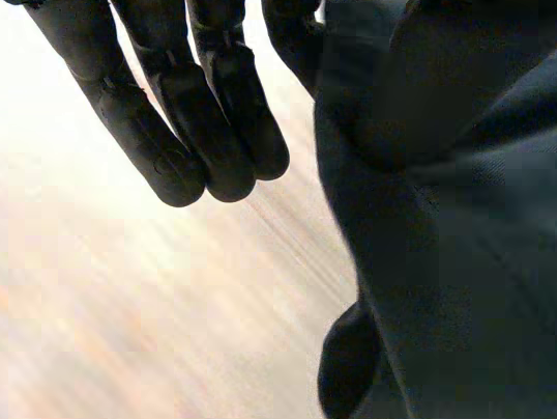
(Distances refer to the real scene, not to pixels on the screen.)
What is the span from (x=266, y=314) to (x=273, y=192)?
0.183 m

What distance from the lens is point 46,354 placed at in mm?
535

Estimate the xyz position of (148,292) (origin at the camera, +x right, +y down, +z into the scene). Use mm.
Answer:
(-183, 117, 570)

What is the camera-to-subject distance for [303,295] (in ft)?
2.018

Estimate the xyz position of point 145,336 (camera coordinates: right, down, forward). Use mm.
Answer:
(-185, 176, 562)

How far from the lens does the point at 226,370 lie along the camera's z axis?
577 millimetres

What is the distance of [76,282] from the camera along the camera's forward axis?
554mm

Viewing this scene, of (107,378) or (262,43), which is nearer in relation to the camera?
(107,378)

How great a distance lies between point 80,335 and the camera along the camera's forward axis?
54.6 cm

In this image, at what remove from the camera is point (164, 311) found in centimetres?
57.1

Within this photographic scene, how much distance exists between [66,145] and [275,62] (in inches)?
13.56

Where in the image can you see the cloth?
[481,264]

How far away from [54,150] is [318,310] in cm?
45.1

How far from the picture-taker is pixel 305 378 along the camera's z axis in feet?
1.967

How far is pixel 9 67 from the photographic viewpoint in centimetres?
57.7

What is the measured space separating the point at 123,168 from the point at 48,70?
184mm
